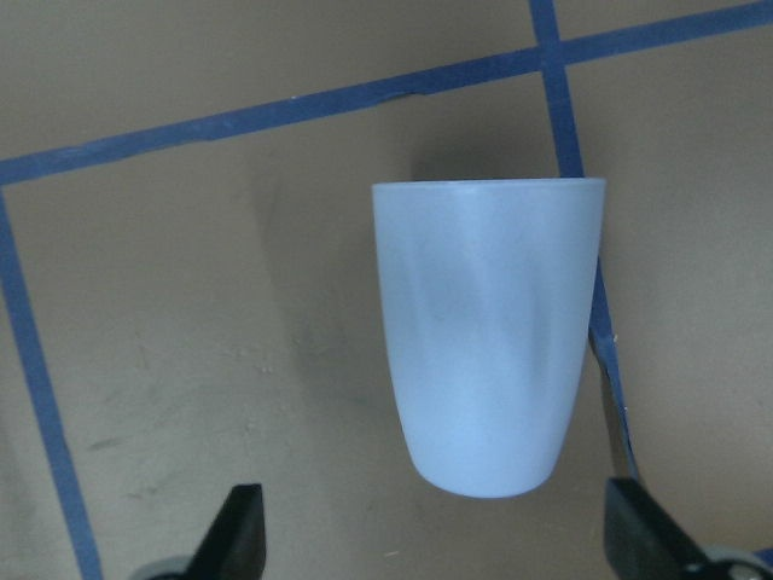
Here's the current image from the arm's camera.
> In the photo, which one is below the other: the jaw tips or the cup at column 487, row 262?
The jaw tips.
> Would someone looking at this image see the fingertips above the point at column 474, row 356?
No.
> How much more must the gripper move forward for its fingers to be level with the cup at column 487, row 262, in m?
0.013 m.
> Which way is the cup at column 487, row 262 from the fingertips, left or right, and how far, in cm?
1.7 cm right.
